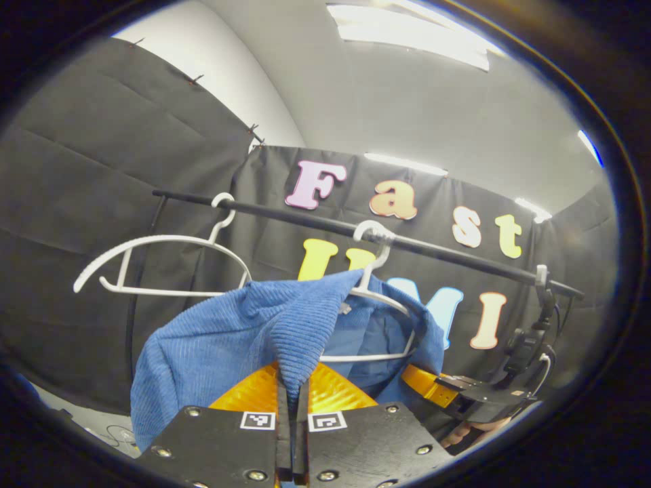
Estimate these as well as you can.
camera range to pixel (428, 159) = 248 centimeters
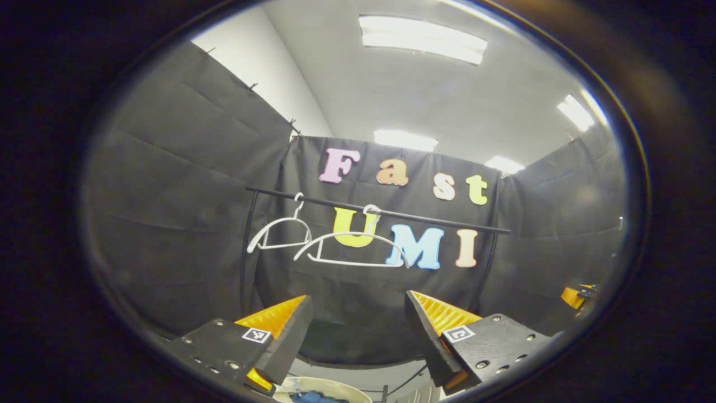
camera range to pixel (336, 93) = 221 centimeters
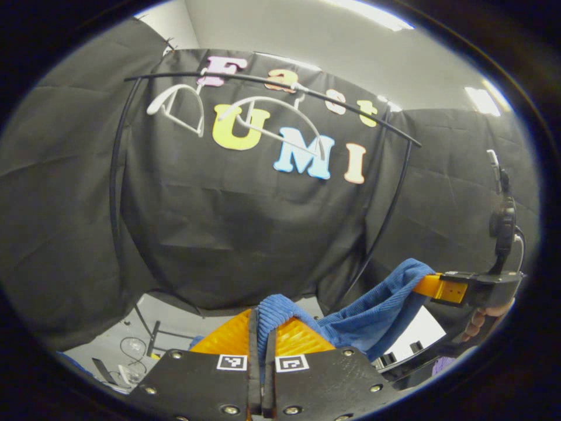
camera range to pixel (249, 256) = 109 centimeters
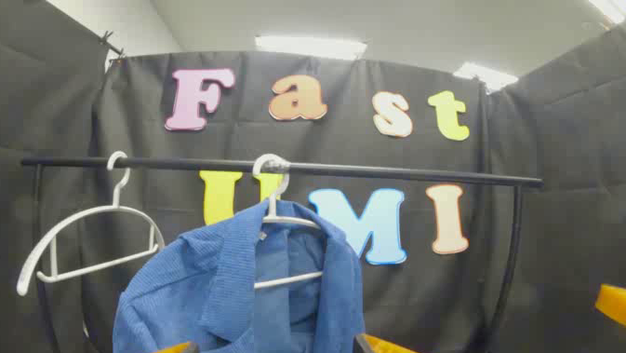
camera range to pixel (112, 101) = 107 centimeters
